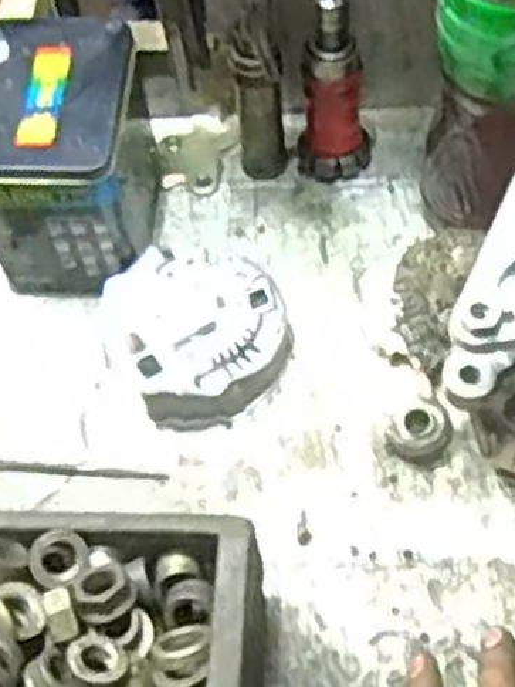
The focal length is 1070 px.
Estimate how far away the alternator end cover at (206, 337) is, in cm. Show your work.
Edge pixels: (103, 337), (292, 337)
Actual size ≈ 11.7 cm
Apparent size = 292 − 103 = 189 px
Distance = focal length × actual size ÷ apparent size = 1070 × 11.7 ÷ 189 = 66.2 cm
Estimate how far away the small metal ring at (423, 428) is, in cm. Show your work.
Edge pixels: (385, 433), (453, 433)
Actual size ≈ 3.9 cm
Apparent size = 453 − 385 = 68 px
Distance = focal length × actual size ÷ apparent size = 1070 × 3.9 ÷ 68 = 61.4 cm
